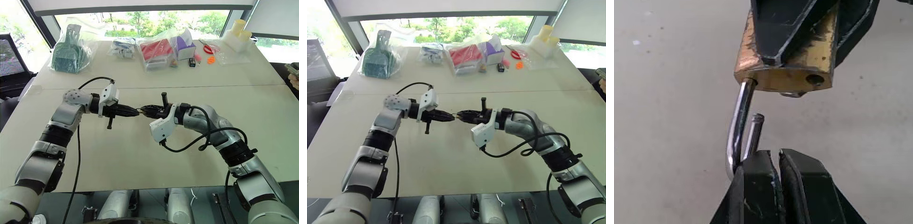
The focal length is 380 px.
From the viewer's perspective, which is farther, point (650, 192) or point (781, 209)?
point (650, 192)

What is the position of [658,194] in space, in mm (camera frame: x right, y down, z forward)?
(-49, 38, 170)

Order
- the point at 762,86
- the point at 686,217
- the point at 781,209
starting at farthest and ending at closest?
1. the point at 686,217
2. the point at 762,86
3. the point at 781,209

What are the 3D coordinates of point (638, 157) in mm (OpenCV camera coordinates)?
(-63, 23, 184)

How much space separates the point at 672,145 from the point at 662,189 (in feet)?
0.086

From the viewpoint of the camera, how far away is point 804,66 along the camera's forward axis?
92mm

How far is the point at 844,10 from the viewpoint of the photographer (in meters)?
0.106

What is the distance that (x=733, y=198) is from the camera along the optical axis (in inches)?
2.86

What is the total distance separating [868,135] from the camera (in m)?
0.197

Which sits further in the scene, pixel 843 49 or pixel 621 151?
pixel 621 151

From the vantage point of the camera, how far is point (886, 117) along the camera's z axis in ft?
0.675

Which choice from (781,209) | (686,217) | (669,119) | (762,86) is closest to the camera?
(781,209)

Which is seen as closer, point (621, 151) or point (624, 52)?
point (621, 151)

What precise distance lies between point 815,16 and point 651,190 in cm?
11.9

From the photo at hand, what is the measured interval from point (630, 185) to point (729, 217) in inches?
4.78

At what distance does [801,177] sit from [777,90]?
0.035m

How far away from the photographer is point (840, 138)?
195 millimetres

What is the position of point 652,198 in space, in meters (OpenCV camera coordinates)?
(-0.052, 0.040, 0.169)

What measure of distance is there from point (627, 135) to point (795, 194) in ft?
0.471

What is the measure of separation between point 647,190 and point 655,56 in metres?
0.101

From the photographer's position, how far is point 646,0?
0.934ft

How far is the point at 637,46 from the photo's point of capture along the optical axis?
0.247m

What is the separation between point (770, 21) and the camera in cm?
9.5
